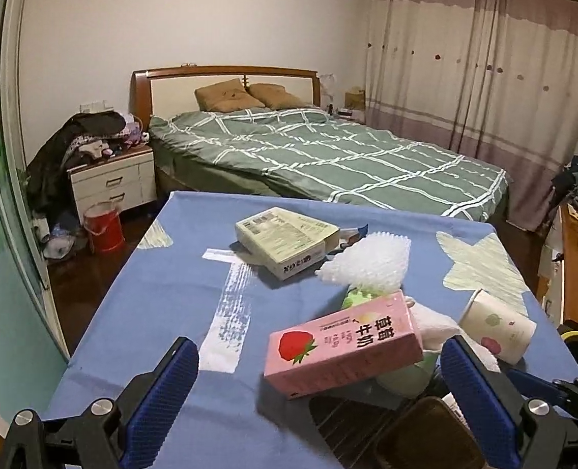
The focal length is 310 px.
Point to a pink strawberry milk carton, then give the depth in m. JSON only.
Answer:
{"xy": [344, 347], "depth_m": 0.216}

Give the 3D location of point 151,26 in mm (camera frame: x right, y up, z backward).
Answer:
(-1046, 1554, -1779)

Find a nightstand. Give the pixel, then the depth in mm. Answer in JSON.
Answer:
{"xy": [111, 182], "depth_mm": 1723}

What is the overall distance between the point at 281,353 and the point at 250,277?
0.164m

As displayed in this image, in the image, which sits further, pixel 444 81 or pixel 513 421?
pixel 444 81

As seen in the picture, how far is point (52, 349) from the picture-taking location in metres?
0.787

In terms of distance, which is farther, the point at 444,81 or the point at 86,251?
the point at 444,81

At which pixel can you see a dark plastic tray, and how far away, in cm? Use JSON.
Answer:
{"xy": [428, 452], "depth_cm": 16.6}

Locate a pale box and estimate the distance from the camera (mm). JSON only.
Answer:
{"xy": [286, 238], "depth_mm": 414}

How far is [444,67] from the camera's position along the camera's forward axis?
2597mm

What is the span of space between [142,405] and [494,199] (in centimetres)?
181.4

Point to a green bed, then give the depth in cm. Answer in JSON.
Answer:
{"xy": [334, 156], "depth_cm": 160.4}

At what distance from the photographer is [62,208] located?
1.587 meters

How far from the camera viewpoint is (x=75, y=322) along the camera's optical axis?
1219mm

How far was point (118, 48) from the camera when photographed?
1.703m

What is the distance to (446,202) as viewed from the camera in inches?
44.25

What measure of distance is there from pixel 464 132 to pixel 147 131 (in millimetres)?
2850

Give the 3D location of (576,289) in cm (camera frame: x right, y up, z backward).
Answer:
(93.8, -16.0, -69.0)

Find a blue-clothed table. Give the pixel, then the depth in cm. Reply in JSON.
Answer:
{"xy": [176, 328], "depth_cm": 30.8}

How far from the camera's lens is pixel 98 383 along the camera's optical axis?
231 mm

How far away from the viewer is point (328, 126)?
2.340 m

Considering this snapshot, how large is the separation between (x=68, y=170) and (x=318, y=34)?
2.678 meters

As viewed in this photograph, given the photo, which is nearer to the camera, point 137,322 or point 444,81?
point 137,322
